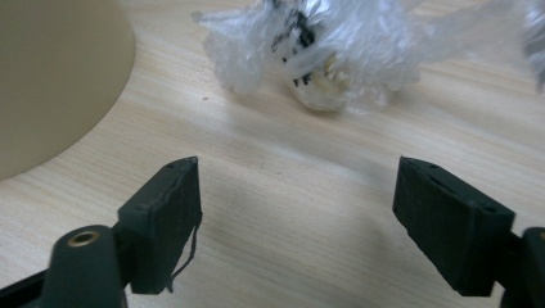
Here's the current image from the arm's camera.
the wrapper at (321,51) z-depth: 102 millimeters
depth of pixel (27,99): 105 millimeters
proximity winner pixel (460,235) vs pixel (530,105): pixel (460,235)
more distant: pixel (383,49) or pixel (112,107): pixel (112,107)
depth order pixel (424,214) vs pixel (68,32) - farther: pixel (68,32)
real distance pixel (112,107) to the wrapper at (321,51): 107 millimeters
